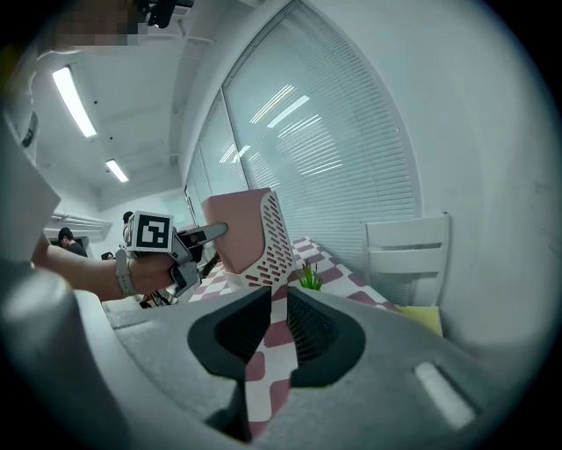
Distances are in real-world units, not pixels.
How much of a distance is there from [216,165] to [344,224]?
5.277 feet

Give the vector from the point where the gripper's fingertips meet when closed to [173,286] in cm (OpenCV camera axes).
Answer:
(-20.9, 8.0, 10.7)

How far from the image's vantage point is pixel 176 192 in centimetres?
380.9

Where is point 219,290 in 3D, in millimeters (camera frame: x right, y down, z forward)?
(-242, 276, 475)

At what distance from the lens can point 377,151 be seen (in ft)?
1.450

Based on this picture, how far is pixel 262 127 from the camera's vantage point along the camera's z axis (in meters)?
0.823

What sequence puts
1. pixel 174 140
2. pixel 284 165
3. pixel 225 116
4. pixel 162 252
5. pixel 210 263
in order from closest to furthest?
1. pixel 162 252
2. pixel 284 165
3. pixel 225 116
4. pixel 210 263
5. pixel 174 140

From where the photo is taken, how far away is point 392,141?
0.382m

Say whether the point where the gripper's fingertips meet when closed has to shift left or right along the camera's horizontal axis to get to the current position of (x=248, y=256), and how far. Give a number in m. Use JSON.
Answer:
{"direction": "left", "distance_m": 0.078}

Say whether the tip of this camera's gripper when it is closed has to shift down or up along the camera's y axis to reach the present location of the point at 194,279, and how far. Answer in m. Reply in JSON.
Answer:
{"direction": "down", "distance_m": 0.067}

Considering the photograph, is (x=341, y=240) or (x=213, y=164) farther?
(x=213, y=164)

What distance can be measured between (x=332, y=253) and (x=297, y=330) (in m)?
0.768

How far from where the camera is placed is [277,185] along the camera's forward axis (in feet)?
3.008

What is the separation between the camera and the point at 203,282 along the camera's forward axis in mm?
568

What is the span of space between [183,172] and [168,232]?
4116mm

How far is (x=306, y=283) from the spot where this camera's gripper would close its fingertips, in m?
0.217

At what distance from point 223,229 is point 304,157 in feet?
2.044

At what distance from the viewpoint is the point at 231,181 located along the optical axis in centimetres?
135.4

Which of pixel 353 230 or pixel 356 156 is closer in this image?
pixel 356 156

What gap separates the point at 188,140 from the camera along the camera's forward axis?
2.110m

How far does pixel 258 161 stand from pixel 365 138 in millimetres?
747

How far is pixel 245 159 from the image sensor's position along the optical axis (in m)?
1.075

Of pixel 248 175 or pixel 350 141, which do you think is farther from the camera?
pixel 248 175

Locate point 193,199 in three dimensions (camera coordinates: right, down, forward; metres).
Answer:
(-2.332, -0.605, 3.238)

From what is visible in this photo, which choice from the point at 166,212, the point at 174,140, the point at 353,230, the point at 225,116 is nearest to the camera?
the point at 353,230

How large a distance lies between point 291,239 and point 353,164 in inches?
25.90

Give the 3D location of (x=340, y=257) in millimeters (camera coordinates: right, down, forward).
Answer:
(368, 216, 744)
